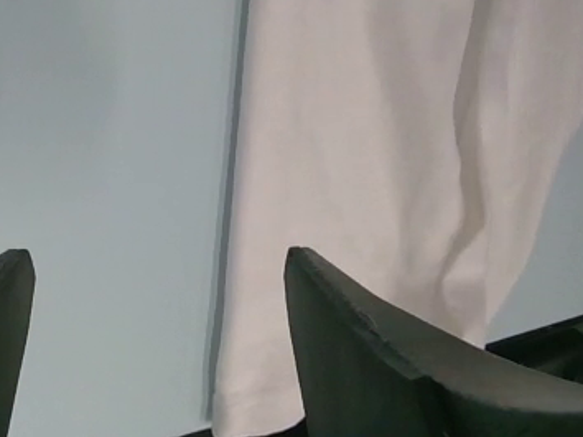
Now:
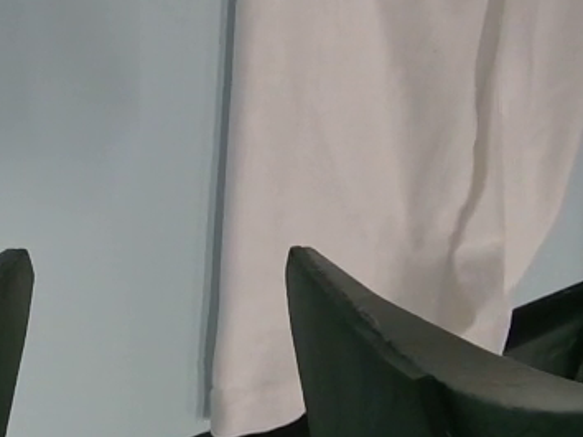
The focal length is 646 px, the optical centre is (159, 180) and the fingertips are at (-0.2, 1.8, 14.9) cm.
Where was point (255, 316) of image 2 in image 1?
[257, 323]
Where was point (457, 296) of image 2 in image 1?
[446, 317]
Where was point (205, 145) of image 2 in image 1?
[217, 159]
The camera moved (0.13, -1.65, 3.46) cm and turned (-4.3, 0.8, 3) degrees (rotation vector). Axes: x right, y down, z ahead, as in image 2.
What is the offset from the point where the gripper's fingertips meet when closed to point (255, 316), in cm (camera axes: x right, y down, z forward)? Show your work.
In image 1: (257, 323)
Lens distortion: small
With the camera's turn undone = (257, 323) rotated by (4.3, -0.8, -3) degrees = (253, 268)
Parallax in y = 268 - 316 = -48 px
Pixels from centre = 268 - 180 = 88 px
Depth = (focal length × move down - pixels from centre × move ahead) / parallax = (646 × (-1.65) - 88 × 3.46) / (-48) = (-1065.9 - 304.48) / (-48) = -1370.38 / (-48) = 28.5 cm
Right of the camera = (x - centre x) × depth / focal length = (255 - 159) × 28.5 / 646 = 4.2 cm
Down from the camera = (y - centre y) × depth / focal length = (316 - 180) × 28.5 / 646 = 6.0 cm
From the fingertips = (right, down, depth) - fingertips = (4.2, 6.0, 28.5) - (-0.2, 1.8, 14.9) = (4.4, 4.2, 13.6) cm
Would closing now pinch that exact spot? no
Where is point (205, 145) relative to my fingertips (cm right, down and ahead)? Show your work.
In image 1: (217, 159)
Lens distortion: small
With the camera's turn undone = (217, 159) rotated by (4.3, -0.8, -3) degrees = (206, 108)
Parallax in y = 108 - 145 = -37 px
Pixels from centre = 108 - 180 = -72 px
Depth = (focal length × move down - pixels from centre × move ahead) / parallax = (646 × (-1.65) - (-72) × 3.46) / (-37) = (-1065.9 - (-249.12)) / (-37) = -816.78 / (-37) = 22.1 cm
Right of the camera = (x - centre x) × depth / focal length = (205 - 159) × 22.1 / 646 = 1.6 cm
Down from the camera = (y - centre y) × depth / focal length = (145 - 180) × 22.1 / 646 = -1.2 cm
From the fingertips = (right, down, depth) - fingertips = (1.6, -1.2, 22.1) - (-0.2, 1.8, 14.9) = (1.8, -3.0, 7.2) cm
Would closing now pinch that exact spot? no
